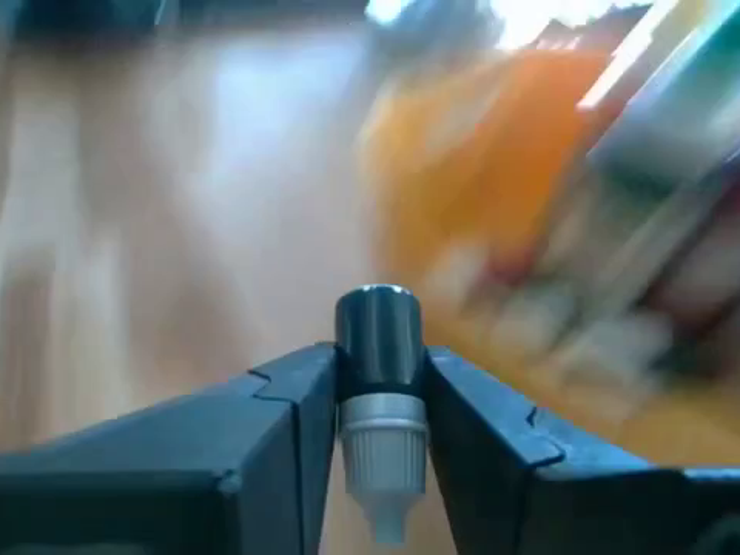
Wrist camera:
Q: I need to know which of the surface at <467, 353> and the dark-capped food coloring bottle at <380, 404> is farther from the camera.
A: surface at <467, 353>
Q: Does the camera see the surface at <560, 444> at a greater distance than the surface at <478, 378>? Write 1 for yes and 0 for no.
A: 0
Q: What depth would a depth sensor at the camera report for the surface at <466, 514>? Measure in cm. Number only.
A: 7.9
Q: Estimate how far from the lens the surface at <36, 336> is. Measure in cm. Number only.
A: 16.4
